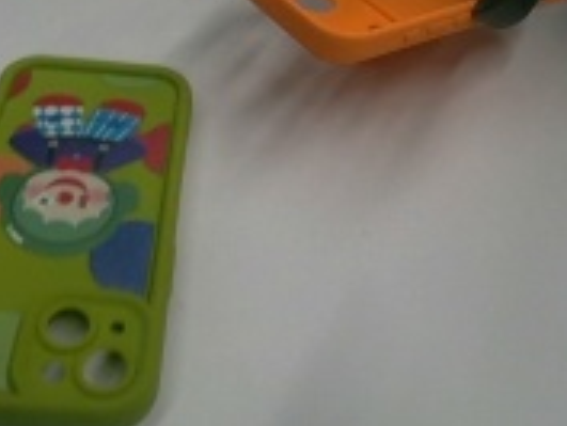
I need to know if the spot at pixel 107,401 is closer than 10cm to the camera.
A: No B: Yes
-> A
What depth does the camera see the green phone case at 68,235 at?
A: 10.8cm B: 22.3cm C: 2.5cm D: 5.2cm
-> B
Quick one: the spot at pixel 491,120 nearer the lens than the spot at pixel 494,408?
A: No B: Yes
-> A
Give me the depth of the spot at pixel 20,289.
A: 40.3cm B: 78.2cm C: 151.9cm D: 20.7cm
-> D
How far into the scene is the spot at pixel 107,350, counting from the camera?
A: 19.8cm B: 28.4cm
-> A
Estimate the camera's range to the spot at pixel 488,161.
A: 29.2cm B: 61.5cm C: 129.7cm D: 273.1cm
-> A
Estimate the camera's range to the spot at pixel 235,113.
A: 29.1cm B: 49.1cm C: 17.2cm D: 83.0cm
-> A
